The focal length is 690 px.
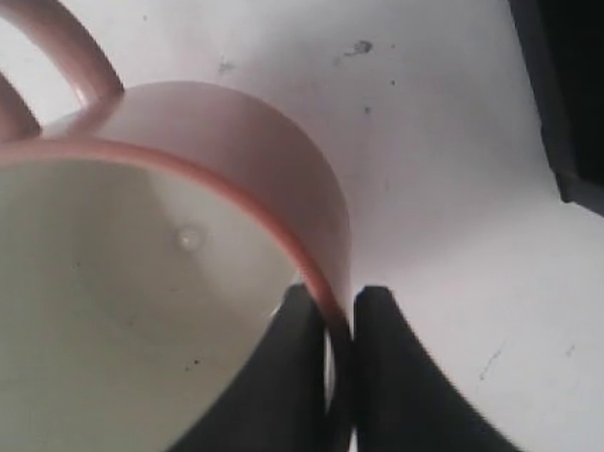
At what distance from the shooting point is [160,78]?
0.687ft

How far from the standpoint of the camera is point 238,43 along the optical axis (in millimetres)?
207

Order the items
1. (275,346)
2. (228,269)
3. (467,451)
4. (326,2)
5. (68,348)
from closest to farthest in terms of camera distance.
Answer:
(467,451)
(275,346)
(68,348)
(228,269)
(326,2)

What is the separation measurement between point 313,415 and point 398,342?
2.0 centimetres

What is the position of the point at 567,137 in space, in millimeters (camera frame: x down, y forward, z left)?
(-24, 189, -73)

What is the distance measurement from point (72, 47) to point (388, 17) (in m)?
0.105

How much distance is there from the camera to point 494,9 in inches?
8.03

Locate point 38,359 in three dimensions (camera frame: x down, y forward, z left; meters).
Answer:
(0.028, 0.154, 0.055)

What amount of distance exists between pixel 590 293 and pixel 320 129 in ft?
0.324

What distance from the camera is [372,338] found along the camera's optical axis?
97mm

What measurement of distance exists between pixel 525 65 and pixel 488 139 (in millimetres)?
25

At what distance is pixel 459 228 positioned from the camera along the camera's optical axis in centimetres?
21.7

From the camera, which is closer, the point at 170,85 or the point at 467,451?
the point at 467,451

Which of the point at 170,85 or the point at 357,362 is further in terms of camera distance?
the point at 170,85

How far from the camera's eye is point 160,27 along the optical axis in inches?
8.16

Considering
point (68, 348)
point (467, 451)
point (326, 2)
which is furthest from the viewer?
point (326, 2)

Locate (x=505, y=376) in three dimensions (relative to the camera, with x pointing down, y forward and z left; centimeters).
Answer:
(4.7, 22.5, -6.5)

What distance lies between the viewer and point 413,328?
224mm

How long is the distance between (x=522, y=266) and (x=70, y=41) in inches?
5.91

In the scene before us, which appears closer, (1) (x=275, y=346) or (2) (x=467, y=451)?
(2) (x=467, y=451)

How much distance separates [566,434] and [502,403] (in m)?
0.023

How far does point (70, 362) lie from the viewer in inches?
6.29

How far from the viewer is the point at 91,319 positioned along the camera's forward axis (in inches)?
6.63
